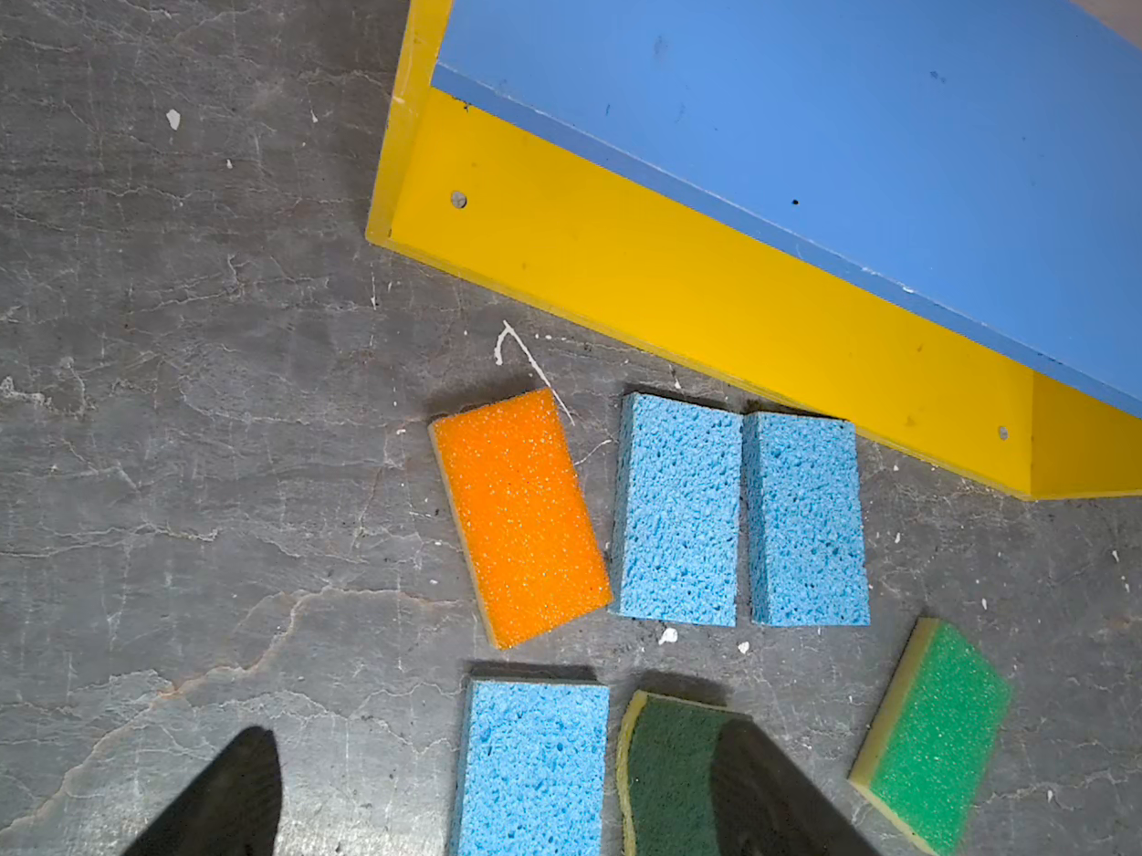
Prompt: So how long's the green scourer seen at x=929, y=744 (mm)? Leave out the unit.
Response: 118

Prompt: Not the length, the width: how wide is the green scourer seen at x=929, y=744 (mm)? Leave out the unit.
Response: 77

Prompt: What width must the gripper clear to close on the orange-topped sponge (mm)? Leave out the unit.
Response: 68

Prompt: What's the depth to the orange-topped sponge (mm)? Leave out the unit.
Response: 321

